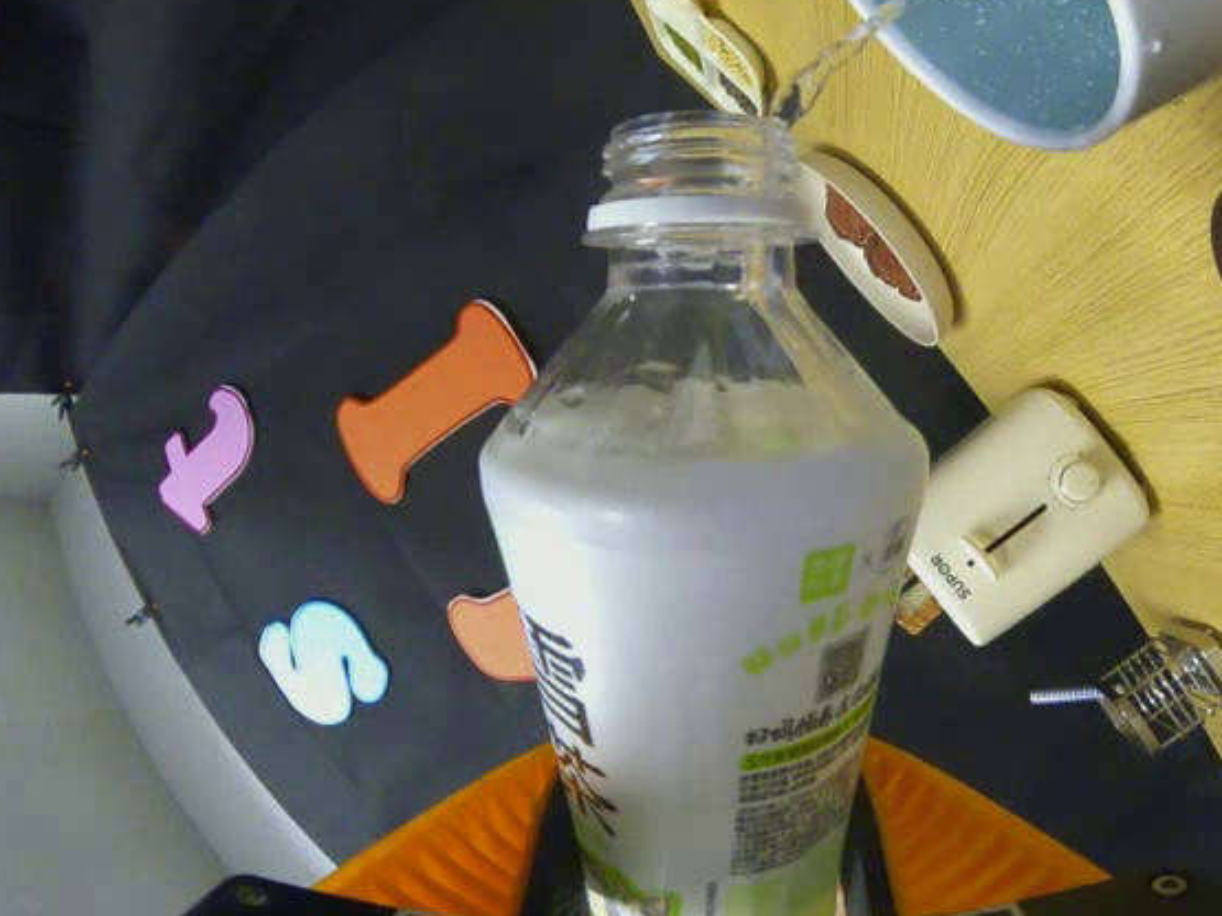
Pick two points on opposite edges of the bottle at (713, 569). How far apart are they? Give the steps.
Physical size ≈ 5.2 cm
Edge pixels: (524, 616), (915, 521)
Size in pixels = √((915 - 524)² + (616 - 521)²) = 402 px
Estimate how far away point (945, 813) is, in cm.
10.3
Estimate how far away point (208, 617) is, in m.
1.04
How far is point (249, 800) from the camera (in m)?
1.09
